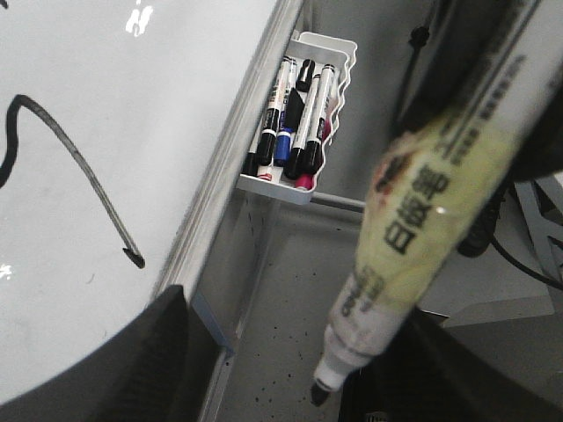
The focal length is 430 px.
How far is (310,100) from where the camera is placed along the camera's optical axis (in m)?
0.484

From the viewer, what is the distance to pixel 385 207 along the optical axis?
0.091 meters

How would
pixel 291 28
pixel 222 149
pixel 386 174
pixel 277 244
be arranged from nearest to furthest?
1. pixel 386 174
2. pixel 222 149
3. pixel 291 28
4. pixel 277 244

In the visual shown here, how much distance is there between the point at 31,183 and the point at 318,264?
1.030 m

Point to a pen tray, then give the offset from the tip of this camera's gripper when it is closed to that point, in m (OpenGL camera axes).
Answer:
(300, 114), offset (0.020, 0.120, -0.363)

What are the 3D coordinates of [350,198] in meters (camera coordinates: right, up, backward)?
(0.197, -0.014, -1.251)

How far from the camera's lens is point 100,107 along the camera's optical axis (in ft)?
0.670

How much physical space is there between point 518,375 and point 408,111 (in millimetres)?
602

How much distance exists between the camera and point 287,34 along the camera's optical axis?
30.2 cm

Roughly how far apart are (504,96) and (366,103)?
4.643 ft

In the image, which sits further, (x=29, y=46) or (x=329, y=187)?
(x=329, y=187)

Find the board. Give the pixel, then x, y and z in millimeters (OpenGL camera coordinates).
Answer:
(106,132), at (-82, 29, -204)

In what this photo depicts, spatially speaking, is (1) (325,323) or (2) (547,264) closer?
(2) (547,264)

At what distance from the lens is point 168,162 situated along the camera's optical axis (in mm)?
224

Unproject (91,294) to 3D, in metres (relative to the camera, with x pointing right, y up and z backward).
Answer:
(-0.081, -0.043, -0.187)

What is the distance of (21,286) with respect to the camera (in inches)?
6.66

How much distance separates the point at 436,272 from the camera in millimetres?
91

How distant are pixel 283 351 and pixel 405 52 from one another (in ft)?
3.650

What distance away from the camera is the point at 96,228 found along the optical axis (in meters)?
0.193
